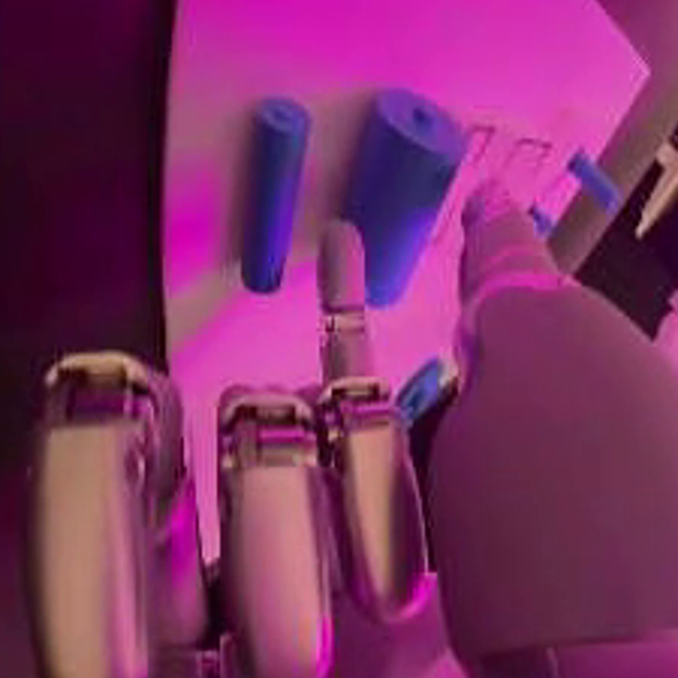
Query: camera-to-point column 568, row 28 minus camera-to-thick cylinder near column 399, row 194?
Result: 0.035 metres.
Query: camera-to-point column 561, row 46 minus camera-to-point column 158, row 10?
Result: 0.091 metres.
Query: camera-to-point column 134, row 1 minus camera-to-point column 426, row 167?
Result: -0.044 metres.
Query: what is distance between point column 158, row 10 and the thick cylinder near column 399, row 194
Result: 0.080 metres.
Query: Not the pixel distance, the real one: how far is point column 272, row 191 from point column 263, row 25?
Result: 0.036 metres.
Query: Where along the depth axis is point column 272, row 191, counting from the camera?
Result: 0.113 metres.
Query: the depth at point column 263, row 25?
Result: 0.093 metres.
